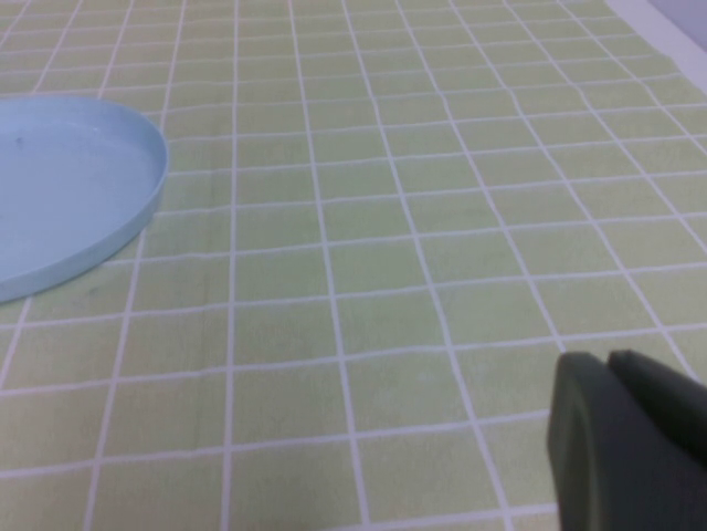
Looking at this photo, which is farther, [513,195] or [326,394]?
[513,195]

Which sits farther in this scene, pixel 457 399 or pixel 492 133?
pixel 492 133

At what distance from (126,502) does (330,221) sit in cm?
19.5

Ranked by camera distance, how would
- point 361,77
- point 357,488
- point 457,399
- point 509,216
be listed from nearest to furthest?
point 357,488 < point 457,399 < point 509,216 < point 361,77

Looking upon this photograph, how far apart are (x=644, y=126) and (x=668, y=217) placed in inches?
4.29

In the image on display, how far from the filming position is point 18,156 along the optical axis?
1.481 ft

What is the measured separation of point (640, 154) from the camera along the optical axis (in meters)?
0.447

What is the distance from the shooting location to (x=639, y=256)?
36.6 centimetres

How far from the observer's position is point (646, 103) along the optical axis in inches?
19.72

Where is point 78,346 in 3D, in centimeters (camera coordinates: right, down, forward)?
(-12.9, 3.2, 32.1)

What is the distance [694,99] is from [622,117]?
0.067 metres

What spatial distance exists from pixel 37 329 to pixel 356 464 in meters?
0.174

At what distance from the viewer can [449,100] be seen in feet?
1.668

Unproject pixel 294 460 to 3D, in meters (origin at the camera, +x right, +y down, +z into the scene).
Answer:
(-0.023, 0.073, 0.271)

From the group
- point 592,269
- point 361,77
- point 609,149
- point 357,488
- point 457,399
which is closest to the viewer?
point 357,488

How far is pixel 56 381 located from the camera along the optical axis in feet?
1.000

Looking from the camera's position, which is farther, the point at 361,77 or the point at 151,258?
the point at 361,77

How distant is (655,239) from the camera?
37.7 centimetres

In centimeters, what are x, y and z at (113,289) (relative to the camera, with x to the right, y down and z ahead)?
(-12.4, 0.5, 35.1)

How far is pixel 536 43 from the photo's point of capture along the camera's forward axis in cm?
58.5

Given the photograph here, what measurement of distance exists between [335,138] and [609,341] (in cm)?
23.7

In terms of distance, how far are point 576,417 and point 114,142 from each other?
16.64 inches

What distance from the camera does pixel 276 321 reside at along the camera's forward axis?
0.331 m
